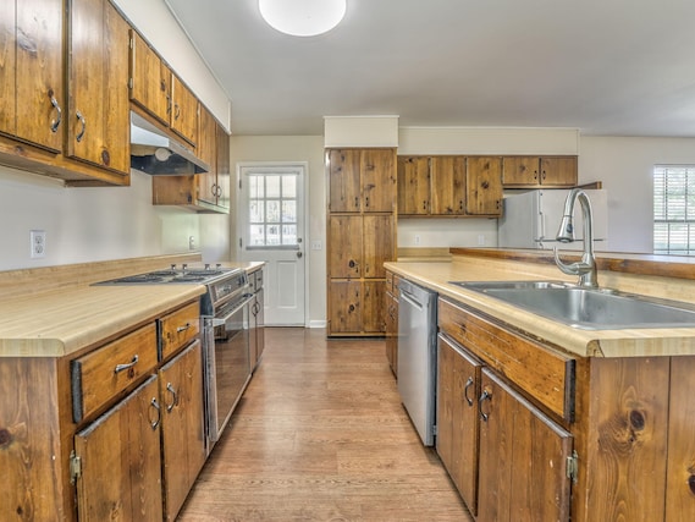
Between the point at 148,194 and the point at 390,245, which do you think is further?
the point at 390,245

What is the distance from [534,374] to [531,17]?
7.67ft

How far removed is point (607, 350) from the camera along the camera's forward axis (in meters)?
0.79

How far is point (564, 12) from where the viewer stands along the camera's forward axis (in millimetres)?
2285

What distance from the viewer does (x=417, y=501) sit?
1589 millimetres

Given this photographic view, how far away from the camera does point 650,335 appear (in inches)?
32.0

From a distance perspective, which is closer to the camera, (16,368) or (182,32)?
(16,368)

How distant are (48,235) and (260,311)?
1.73 metres

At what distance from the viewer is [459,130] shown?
4.47 meters

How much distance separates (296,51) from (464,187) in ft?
8.40

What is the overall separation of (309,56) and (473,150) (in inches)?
99.4

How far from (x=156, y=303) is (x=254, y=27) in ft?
6.52

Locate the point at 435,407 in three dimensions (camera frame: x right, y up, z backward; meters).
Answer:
(0.43, -0.71, -1.82)

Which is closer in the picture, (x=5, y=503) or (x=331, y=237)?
(x=5, y=503)

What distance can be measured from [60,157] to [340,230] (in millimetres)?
2978

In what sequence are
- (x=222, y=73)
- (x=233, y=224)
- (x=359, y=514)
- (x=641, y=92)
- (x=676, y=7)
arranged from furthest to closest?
(x=233, y=224) > (x=641, y=92) > (x=222, y=73) > (x=676, y=7) > (x=359, y=514)

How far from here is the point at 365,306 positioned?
13.4 ft

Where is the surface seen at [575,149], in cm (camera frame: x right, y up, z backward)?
(273, 134, -456)

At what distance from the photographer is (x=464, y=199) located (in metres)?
4.40

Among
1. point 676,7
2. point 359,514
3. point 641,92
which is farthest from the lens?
point 641,92

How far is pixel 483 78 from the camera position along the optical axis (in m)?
3.18

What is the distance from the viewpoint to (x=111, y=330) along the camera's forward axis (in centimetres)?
93

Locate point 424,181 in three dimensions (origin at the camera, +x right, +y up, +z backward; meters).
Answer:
(0.89, 0.93, -4.37)
